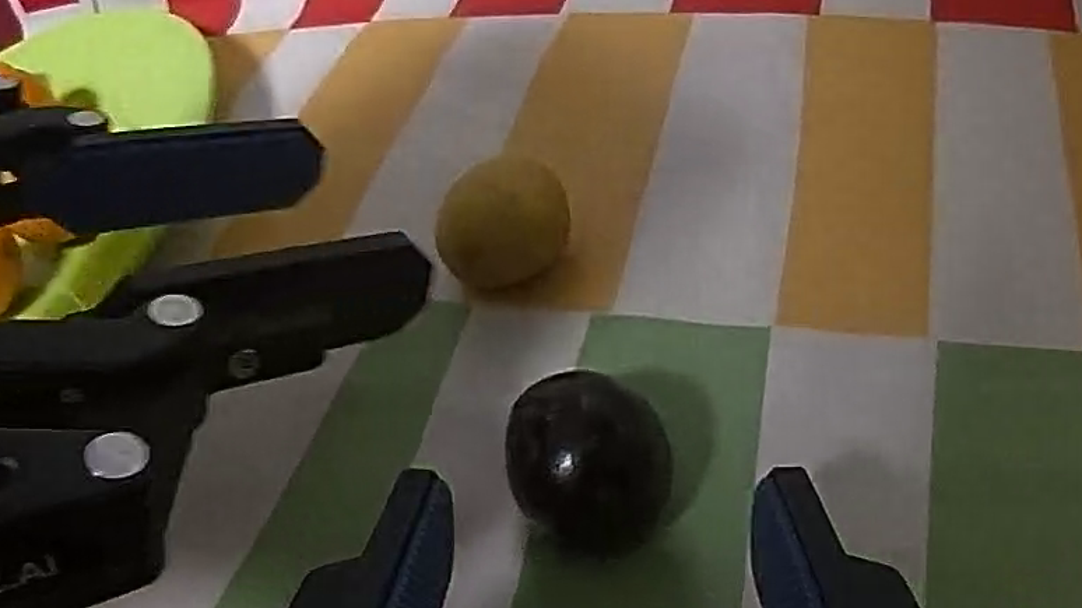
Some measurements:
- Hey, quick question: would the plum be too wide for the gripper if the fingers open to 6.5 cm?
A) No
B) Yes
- A
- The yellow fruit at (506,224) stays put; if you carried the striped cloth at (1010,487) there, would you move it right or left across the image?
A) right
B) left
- B
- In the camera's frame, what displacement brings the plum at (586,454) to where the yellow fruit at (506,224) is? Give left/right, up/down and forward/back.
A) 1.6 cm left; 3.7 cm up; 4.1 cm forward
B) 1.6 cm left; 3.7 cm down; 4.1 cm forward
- A
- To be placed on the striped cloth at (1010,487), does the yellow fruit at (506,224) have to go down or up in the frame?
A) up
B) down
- B
